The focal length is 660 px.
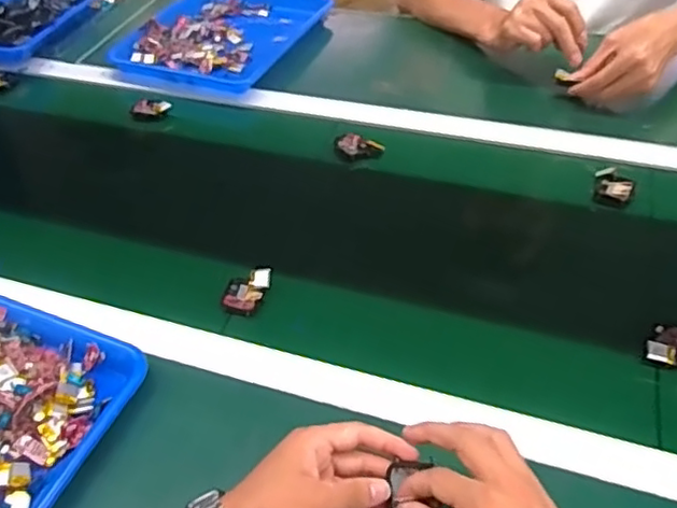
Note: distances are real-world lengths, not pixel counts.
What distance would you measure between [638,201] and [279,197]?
0.790m

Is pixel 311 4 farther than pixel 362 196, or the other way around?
pixel 362 196

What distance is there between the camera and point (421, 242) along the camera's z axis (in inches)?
51.51

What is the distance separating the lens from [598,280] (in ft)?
4.139

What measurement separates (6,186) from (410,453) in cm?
188.9

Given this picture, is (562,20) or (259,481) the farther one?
(562,20)

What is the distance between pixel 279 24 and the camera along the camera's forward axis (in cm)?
104.3

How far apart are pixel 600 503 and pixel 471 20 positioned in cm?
70.4

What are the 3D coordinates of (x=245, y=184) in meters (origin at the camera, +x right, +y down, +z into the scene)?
(-0.207, -0.150, 1.435)

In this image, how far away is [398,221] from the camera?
4.287 feet

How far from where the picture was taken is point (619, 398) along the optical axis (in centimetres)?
57.4

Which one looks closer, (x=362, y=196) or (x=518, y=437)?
(x=518, y=437)

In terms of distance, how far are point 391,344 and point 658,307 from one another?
79.3 cm

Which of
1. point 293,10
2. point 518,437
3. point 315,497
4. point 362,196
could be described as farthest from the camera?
point 362,196

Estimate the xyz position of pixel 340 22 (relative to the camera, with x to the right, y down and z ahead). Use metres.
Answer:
(-0.002, -0.363, 1.075)

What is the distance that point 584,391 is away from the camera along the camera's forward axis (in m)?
0.575

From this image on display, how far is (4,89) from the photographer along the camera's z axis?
915mm

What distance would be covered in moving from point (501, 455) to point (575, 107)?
0.618 metres

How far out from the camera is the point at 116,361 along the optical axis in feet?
1.784

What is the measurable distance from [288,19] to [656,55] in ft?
1.695

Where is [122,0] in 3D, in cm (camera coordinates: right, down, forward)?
(-37.2, -43.0, 111.6)

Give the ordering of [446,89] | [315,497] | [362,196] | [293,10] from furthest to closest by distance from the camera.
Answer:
[362,196] > [293,10] > [446,89] > [315,497]

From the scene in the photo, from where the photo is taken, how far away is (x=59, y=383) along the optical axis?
0.520m
